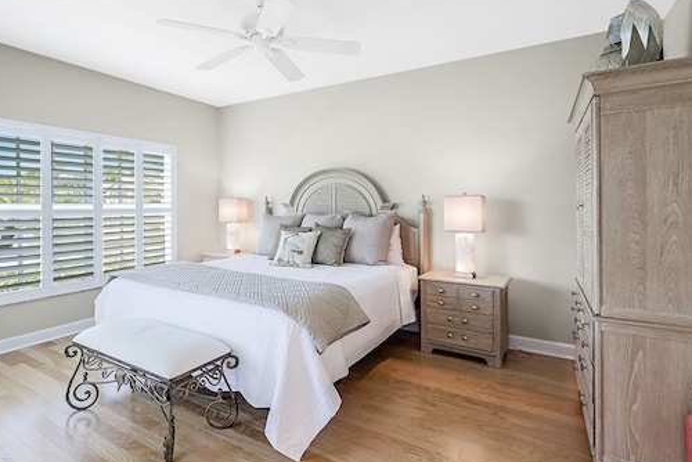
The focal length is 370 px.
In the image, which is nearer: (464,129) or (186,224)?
(464,129)

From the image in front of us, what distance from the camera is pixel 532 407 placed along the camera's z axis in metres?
2.56

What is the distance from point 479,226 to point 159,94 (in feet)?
13.1

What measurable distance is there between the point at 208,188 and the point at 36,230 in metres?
2.14

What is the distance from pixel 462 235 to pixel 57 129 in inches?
158

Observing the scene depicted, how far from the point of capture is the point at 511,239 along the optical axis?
348 centimetres

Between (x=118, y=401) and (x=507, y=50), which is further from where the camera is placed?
(x=507, y=50)

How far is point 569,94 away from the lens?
125 inches

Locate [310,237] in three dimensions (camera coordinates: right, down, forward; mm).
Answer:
(-346, 51, 3514)

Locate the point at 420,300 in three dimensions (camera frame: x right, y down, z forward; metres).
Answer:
(0.68, 0.65, 3.59)

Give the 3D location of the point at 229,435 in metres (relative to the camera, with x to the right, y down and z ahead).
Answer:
(-0.68, 1.17, 2.16)

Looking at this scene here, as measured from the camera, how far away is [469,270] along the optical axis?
3365 millimetres

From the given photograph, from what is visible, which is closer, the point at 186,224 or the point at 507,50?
the point at 507,50

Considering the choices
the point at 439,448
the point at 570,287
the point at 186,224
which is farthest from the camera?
the point at 186,224

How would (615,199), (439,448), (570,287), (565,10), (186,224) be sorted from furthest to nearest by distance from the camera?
(186,224) > (570,287) > (565,10) > (439,448) > (615,199)

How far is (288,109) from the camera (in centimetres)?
459

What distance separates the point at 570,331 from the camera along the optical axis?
3.34 metres

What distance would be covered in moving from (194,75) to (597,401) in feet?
14.0

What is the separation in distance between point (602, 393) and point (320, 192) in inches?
124

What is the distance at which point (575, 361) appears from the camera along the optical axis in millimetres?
2914

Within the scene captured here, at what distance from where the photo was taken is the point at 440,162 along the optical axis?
3.73 m

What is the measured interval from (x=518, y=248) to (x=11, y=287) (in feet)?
15.1

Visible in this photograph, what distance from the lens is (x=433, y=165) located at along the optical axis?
3.76 meters
